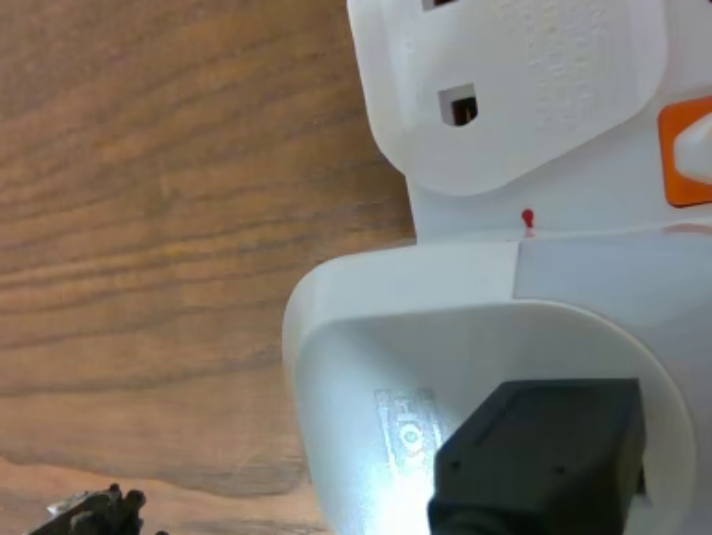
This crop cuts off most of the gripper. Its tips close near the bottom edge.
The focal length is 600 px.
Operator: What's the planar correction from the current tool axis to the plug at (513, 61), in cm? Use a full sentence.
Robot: Move 1.5 cm right and 6.7 cm up to align with the plug at (513, 61).
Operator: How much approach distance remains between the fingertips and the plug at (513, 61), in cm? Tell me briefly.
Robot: Approx. 2.5 cm.
